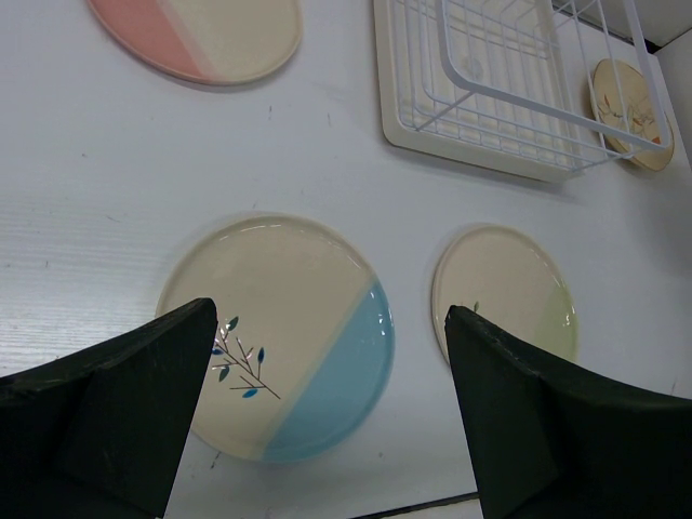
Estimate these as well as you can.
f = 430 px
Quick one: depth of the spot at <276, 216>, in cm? 38.4 centimetres
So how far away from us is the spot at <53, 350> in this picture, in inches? 11.5 inches
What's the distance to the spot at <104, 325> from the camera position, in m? 0.310 metres
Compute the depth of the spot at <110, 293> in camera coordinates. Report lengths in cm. 31.7 centimetres
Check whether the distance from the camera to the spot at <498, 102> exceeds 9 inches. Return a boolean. true
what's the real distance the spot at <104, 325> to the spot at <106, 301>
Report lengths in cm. 1.9 centimetres
